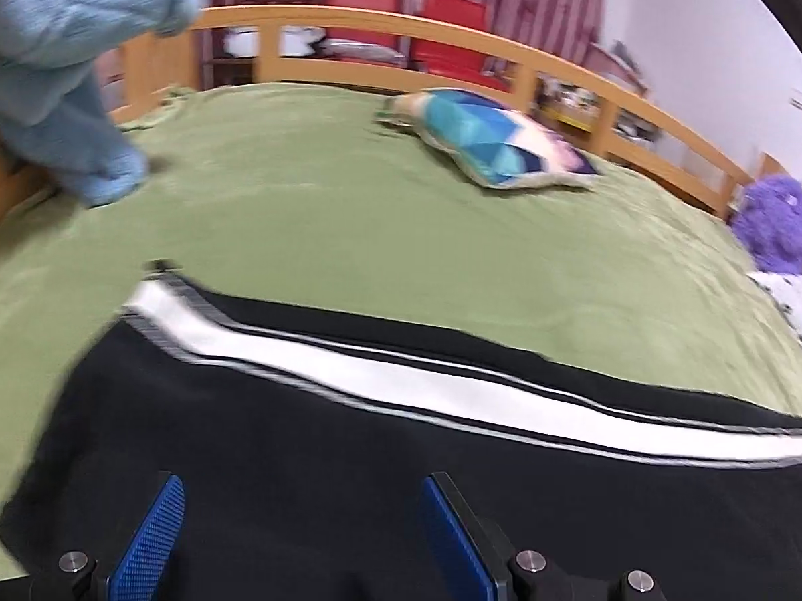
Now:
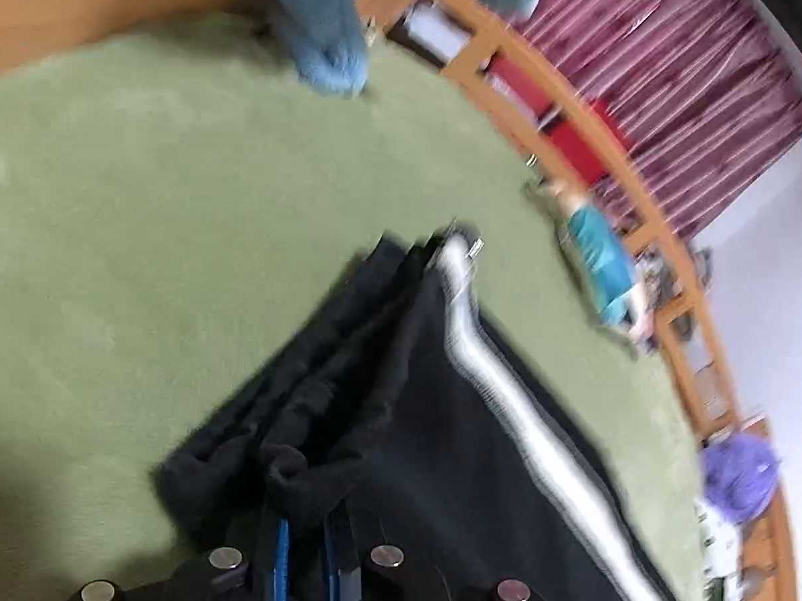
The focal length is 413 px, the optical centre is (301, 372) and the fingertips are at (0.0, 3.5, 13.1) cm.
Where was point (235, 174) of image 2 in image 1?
[37, 335]
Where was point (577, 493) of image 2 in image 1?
[440, 393]
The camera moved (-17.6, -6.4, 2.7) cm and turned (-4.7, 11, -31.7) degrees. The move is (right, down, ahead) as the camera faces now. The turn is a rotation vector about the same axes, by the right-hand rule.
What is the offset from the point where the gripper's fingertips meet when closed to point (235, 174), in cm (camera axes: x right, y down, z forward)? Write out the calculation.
Match in image 1: (37, 335)
Lens distortion: too large to triangulate
Depth ≈ 20.9 cm
Right of the camera ≈ -3.6 cm
Down from the camera ≈ -11.1 cm
Offset = (right, down, depth) - fingertips = (-3.6, -11.1, 20.9) - (0.0, 3.5, 13.1) = (-3.6, -14.6, 7.8) cm
Between the fingers? no
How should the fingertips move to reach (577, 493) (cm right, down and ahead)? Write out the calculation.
Match in image 1: (440, 393)
Lens distortion: too large to triangulate
Depth ≈ 23.2 cm
Right of the camera ≈ 19.3 cm
Down from the camera ≈ 8.4 cm
Offset = (right, down, depth) - fingertips = (19.3, 8.4, 23.2) - (0.0, 3.5, 13.1) = (19.3, 4.9, 10.1) cm
Between the fingers? no
